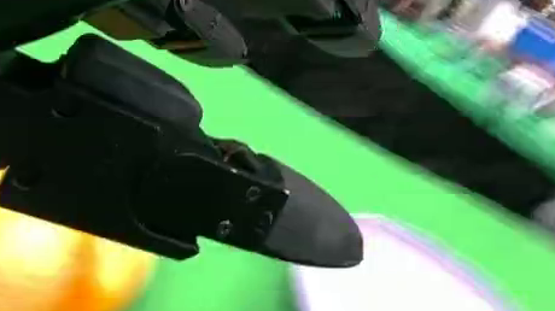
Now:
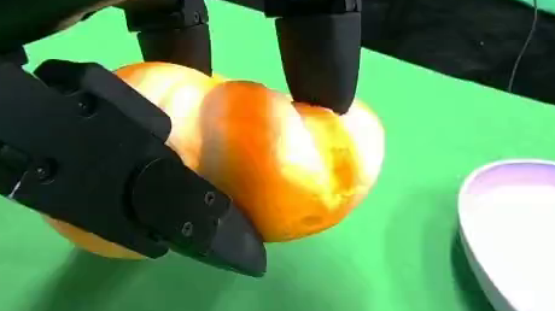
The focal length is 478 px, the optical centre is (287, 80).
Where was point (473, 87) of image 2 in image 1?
[343, 136]
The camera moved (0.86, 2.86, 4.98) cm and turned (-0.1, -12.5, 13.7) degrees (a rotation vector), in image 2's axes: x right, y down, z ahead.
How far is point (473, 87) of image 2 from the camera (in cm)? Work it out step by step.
Same point in image 1: (343, 136)
Lens distortion: small
Corrected for the turn = (343, 136) rotated by (0.1, 12.5, -13.7) degrees = (465, 110)
Shift in y = 110 − 87 = 23 px
Pixels from centre = 110 − 80 = 30 px
Depth = (focal length × move down − pixels from centre × move ahead) / shift = (478 × 2.86 − 30 × 4.98) / 23 = (1367.08 − 149.4) / 23 = 1217.68 / 23 = 52.9 cm
